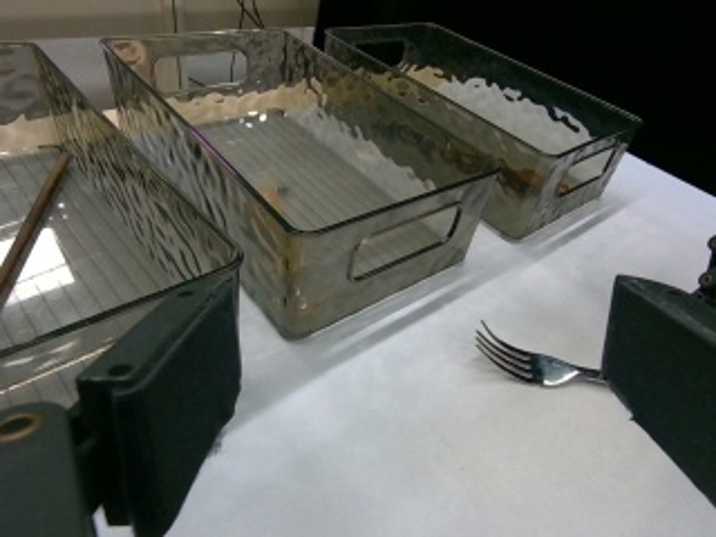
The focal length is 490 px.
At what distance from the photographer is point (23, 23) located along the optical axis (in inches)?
36.74

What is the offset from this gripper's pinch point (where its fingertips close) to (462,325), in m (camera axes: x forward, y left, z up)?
(0.184, -0.048, -0.028)

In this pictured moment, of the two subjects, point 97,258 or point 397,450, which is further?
point 97,258

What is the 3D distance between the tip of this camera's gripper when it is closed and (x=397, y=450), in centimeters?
14.0

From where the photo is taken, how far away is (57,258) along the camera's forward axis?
0.944 feet

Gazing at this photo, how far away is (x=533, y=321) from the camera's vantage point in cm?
30.9

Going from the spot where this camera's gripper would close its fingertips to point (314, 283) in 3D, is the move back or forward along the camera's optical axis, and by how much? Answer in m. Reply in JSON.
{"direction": "forward", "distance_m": 0.132}

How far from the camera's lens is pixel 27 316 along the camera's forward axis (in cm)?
25.4

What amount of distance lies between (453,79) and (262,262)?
383 mm

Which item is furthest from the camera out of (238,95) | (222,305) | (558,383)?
(238,95)

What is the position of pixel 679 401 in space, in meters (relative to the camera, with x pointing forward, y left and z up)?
(0.073, -0.050, -0.021)

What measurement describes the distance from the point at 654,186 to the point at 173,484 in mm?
539

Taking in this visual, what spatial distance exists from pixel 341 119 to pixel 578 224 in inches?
8.67

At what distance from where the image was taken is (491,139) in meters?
0.349

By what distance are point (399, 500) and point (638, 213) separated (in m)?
0.363

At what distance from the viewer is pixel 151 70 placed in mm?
385

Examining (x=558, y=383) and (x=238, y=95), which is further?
(x=238, y=95)

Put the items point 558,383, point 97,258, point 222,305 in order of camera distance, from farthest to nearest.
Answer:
point 97,258 → point 558,383 → point 222,305

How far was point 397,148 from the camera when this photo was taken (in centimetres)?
36.6

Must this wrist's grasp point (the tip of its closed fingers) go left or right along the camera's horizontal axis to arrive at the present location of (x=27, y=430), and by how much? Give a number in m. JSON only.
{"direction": "left", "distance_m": 0.056}

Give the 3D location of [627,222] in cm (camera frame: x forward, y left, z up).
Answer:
(42.1, -24.2, 4.1)

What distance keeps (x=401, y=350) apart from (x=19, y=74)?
0.311 metres

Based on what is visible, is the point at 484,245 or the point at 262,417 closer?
the point at 262,417

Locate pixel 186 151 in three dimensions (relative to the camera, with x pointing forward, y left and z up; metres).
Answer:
(0.289, 0.099, 0.069)

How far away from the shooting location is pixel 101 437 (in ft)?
0.215

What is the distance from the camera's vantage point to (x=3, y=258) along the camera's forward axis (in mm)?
283

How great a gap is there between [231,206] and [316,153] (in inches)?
6.96
